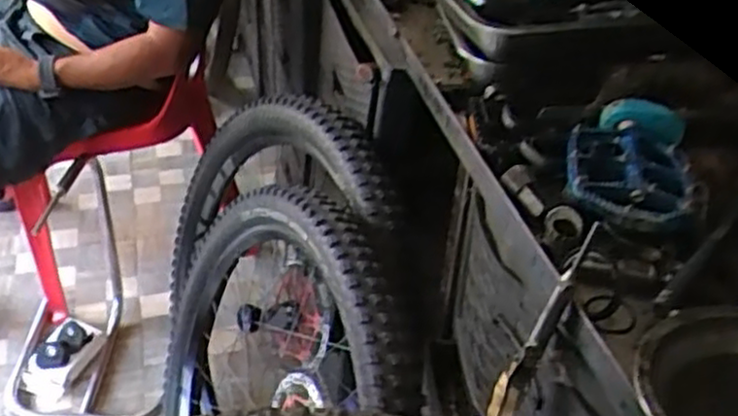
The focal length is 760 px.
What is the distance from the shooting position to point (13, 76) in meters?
1.29

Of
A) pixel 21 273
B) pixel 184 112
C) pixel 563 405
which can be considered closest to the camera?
pixel 563 405

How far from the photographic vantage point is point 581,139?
60.6 centimetres

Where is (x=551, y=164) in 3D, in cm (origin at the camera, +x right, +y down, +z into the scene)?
(15.1, -3.6, 62.8)

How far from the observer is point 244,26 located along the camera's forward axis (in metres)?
2.24

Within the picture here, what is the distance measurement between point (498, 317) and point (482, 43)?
243mm

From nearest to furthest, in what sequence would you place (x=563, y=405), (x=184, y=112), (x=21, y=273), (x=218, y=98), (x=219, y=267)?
1. (x=563, y=405)
2. (x=219, y=267)
3. (x=184, y=112)
4. (x=21, y=273)
5. (x=218, y=98)

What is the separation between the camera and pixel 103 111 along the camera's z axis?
54.75 inches

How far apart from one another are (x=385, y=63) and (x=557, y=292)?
21.47 inches

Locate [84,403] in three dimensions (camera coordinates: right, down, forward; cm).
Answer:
(-56.5, 38.9, 150.1)

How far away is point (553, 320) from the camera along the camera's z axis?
515 millimetres

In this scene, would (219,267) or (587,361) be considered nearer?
(587,361)

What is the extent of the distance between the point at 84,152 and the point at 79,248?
0.46m

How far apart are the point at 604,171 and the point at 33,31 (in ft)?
3.75

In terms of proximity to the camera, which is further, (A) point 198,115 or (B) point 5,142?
(A) point 198,115

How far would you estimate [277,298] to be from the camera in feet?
4.21

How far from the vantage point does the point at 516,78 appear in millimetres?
702

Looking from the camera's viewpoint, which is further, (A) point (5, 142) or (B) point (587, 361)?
(A) point (5, 142)

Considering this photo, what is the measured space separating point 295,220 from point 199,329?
35.7 cm

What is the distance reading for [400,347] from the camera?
0.78m

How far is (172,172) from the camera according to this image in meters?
2.00

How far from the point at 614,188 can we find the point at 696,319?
0.399ft

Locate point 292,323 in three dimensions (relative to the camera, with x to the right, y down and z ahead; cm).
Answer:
(-11.8, 17.8, 117.0)
